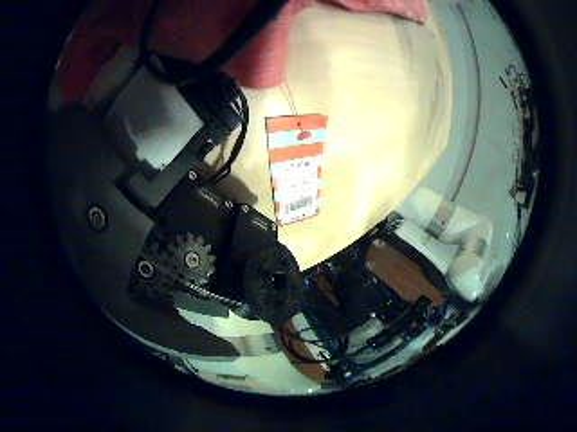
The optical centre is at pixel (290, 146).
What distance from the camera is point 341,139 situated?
103 millimetres

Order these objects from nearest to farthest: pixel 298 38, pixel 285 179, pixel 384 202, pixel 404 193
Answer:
pixel 298 38, pixel 285 179, pixel 384 202, pixel 404 193

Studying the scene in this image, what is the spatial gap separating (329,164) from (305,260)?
14.1 centimetres

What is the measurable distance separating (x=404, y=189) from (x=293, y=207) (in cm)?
24.5

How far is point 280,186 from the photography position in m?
0.094

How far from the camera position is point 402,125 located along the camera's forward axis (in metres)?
0.138

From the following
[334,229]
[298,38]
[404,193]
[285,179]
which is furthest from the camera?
[404,193]

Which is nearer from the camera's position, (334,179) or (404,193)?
(334,179)

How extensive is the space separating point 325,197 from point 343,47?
0.123m

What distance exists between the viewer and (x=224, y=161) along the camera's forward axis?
0.075m

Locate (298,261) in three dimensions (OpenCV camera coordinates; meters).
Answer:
(0.010, 0.147, 0.139)

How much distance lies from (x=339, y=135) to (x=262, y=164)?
6.1cm

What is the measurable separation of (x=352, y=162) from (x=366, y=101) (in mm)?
55

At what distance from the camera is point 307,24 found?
0.068m

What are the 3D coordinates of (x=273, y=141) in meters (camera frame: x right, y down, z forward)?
(-0.011, -0.003, 0.083)

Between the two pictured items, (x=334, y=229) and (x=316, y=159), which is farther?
(x=334, y=229)

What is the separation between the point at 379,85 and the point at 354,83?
0.115ft

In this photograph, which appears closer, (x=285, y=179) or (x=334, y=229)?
(x=285, y=179)

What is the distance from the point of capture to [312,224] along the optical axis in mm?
122

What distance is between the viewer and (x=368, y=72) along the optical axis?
96mm

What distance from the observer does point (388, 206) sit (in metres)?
0.192

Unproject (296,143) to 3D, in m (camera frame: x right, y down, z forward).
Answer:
(0.004, -0.002, 0.089)

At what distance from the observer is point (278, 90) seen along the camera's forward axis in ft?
0.247
